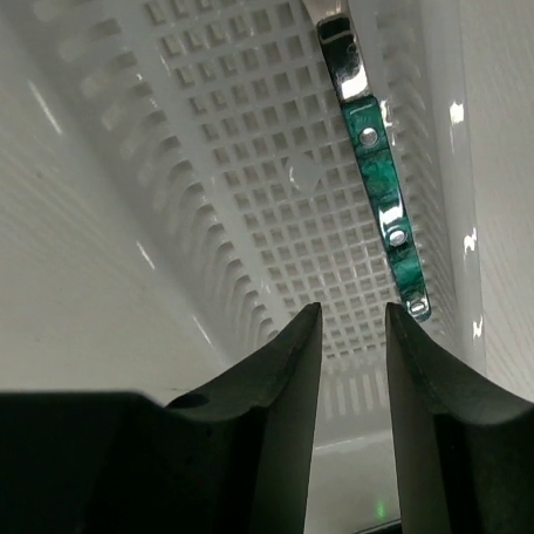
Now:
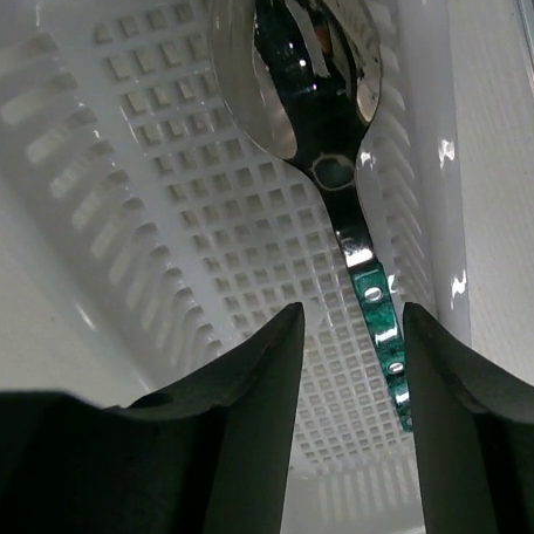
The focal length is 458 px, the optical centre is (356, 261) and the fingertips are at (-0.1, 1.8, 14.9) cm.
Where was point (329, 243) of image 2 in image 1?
[320, 81]
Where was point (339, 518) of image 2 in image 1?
[342, 414]
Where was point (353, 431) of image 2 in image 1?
[356, 323]
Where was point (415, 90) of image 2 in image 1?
out of view
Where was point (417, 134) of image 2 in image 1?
out of view
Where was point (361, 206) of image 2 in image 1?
[352, 27]
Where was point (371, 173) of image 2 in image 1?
out of view
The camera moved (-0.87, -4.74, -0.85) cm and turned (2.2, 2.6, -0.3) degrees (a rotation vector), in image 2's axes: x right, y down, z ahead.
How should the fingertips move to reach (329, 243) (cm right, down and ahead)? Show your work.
Match in image 1: (320, 81)
Lens distortion: small
Without the rotation = (320, 81) rotated by (-2.2, -2.6, 0.3) degrees = (301, 100)
Disparity in y = 100 - 243 = -143 px
Pixels from centre = 100 - 261 = -161 px
Depth = (focal length * move down - pixels from centre * move ahead) / disparity = (458 * (-4.74) - (-161) * (-0.85)) / (-143) = (-2170.92 - 136.85) / (-143) = -2307.77 / (-143) = 16.1 cm
Right of the camera = (x - centre x) * depth / focal length = (329 - 356) * 16.1 / 458 = -0.9 cm
Down from the camera = (y - centre y) * depth / focal length = (243 - 261) * 16.1 / 458 = -0.6 cm
Offset = (right, down, depth) - fingertips = (-0.9, -0.6, 16.1) - (-0.1, 1.8, 14.9) = (-0.8, -2.4, 1.2) cm
Between the fingers? no
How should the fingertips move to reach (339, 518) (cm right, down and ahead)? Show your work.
Match in image 1: (342, 414)
Lens distortion: small
Without the rotation = (342, 414) rotated by (-2.2, -2.6, 0.3) degrees = (320, 434)
Disparity in y = 434 - 518 = -84 px
Pixels from centre = 434 - 261 = 173 px
Depth = (focal length * move down - pixels from centre * move ahead) / disparity = (458 * (-4.74) - 173 * (-0.85)) / (-84) = (-2170.92 - (-147.05)) / (-84) = -2023.87 / (-84) = 24.1 cm
Right of the camera = (x - centre x) * depth / focal length = (339 - 356) * 24.1 / 458 = -0.9 cm
Down from the camera = (y - centre y) * depth / focal length = (518 - 261) * 24.1 / 458 = 13.5 cm
Offset = (right, down, depth) - fingertips = (-0.9, 13.5, 24.1) - (-0.1, 1.8, 14.9) = (-0.8, 11.7, 9.2) cm
Between the fingers? no
